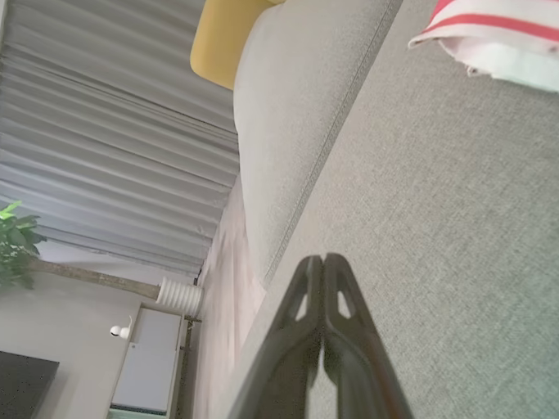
the point at x=471, y=224 depth estimate:
16.4cm.
the point at x=545, y=98 depth:
15.0cm.
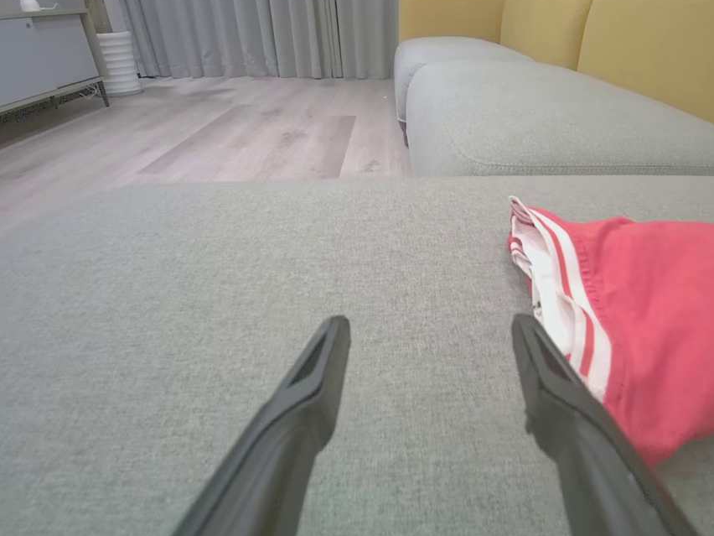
the point at x=367, y=298 depth estimate:
22.8cm.
the point at x=556, y=439 depth:
7.3cm.
